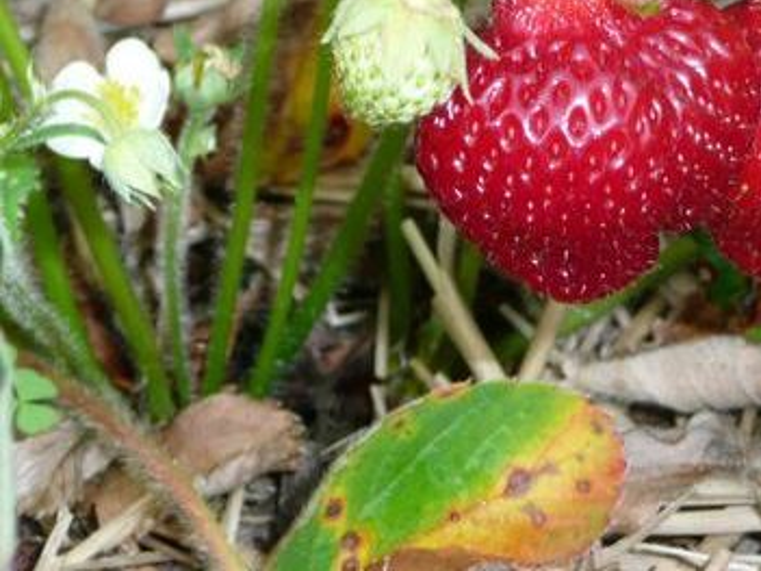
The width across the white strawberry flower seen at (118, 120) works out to 1.7 centimetres.
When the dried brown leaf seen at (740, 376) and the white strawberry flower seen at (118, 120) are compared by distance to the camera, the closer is the white strawberry flower.
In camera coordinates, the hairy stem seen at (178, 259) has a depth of 39.3 centimetres.
